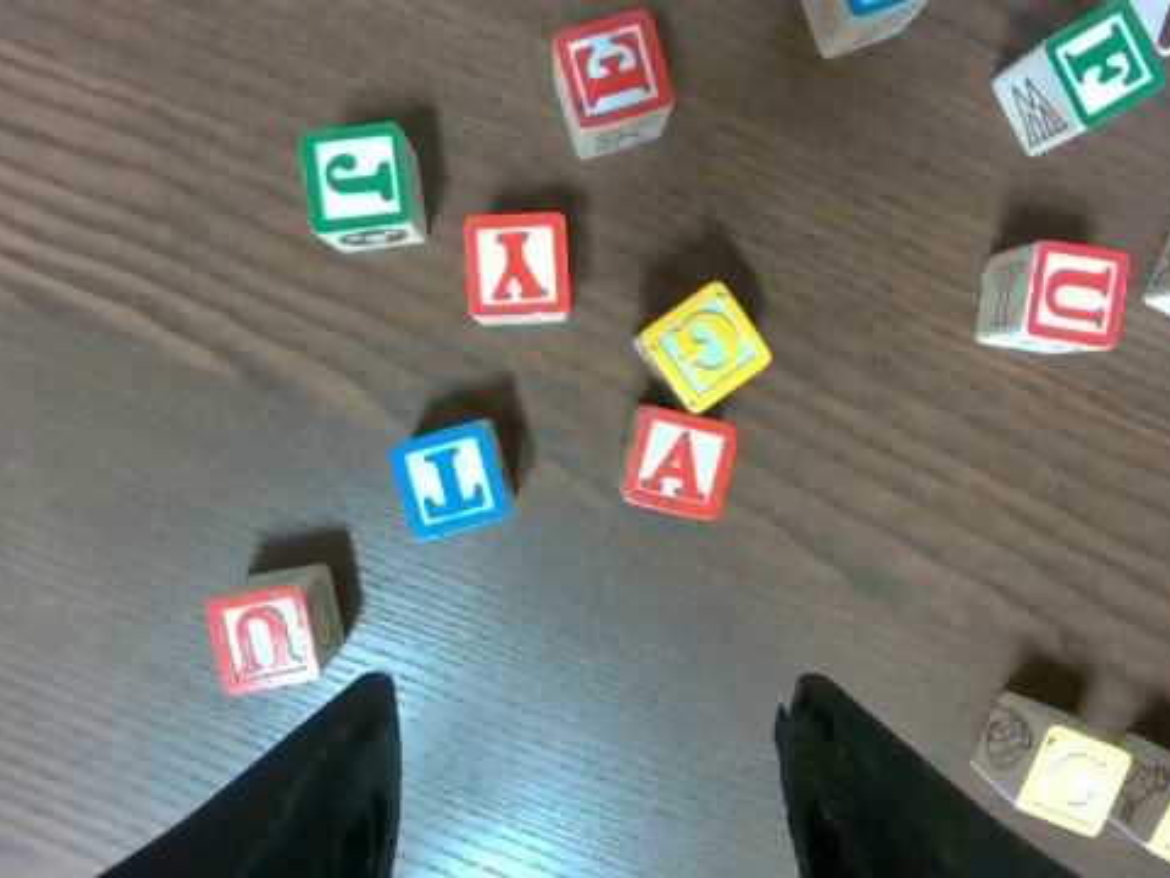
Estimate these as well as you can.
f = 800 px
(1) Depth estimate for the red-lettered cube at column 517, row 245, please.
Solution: 236 millimeters or so.
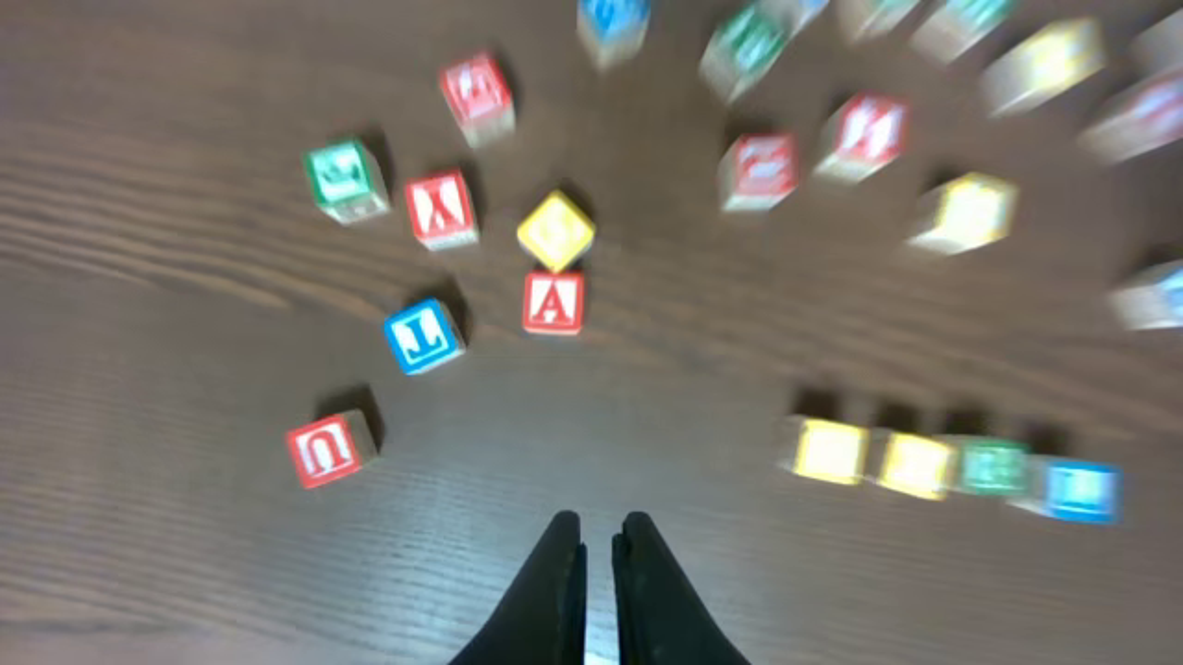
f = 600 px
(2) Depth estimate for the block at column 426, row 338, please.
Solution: 309 millimeters or so.
